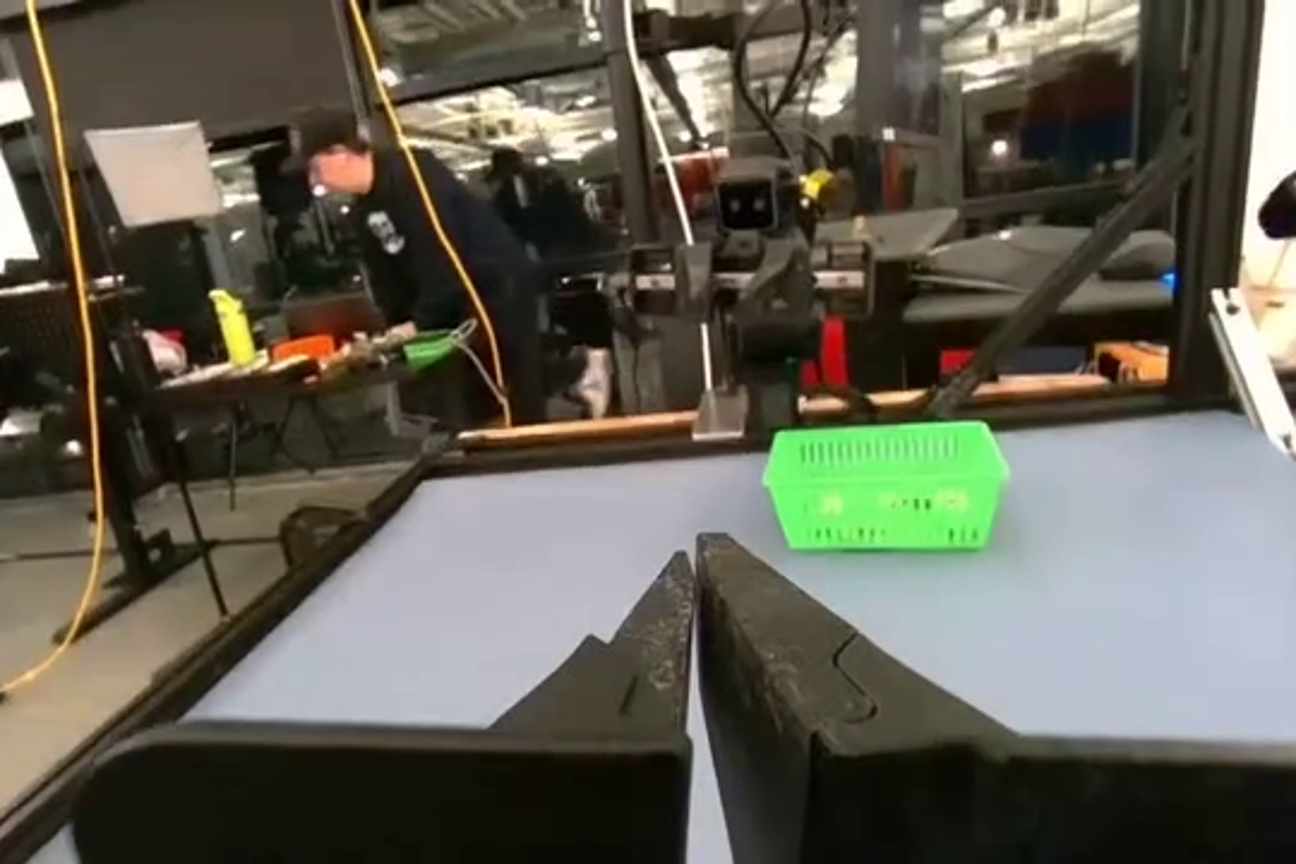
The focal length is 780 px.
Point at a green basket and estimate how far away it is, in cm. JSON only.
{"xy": [877, 488], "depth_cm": 50.4}
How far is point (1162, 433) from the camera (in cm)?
64.0
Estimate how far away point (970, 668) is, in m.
0.385
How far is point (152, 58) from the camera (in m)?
3.110
